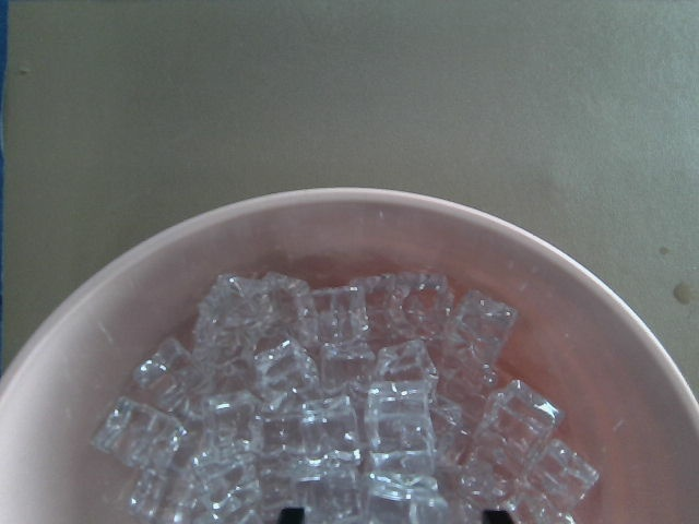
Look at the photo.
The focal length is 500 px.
Query: Tell me the distance between the camera and the spot at pixel column 141, row 360.
[A] 17.6 centimeters [B] 59.8 centimeters [C] 32.4 centimeters
Result: [A] 17.6 centimeters
Query: Farther one, the spot at pixel column 412, row 457 or the spot at pixel column 13, row 32?
[A] the spot at pixel column 13, row 32 [B] the spot at pixel column 412, row 457
Result: [A] the spot at pixel column 13, row 32
Query: Kindly provide the distance between the spot at pixel column 448, row 440 and the spot at pixel column 261, row 404.
[A] 14.9 centimeters [B] 7.0 centimeters
Result: [B] 7.0 centimeters
Query: Is the separation between the spot at pixel column 448, row 440 and the camera under 30 centimeters?
[A] No [B] Yes
Result: [B] Yes
Query: Distance from camera to the spot at pixel column 476, row 484: does it exceed 29 centimeters?
[A] Yes [B] No
Result: [B] No
Query: How far does the camera sit from the spot at pixel column 261, row 404?
[A] 4.5 centimeters [B] 18.1 centimeters [C] 9.1 centimeters [D] 2.3 centimeters
Result: [B] 18.1 centimeters
Query: In the actual world, the spot at pixel column 412, row 457 is how far from the spot at pixel column 13, row 32?
[A] 12.3 centimeters [B] 2.9 centimeters [C] 25.0 centimeters [D] 6.0 centimeters
Result: [C] 25.0 centimeters
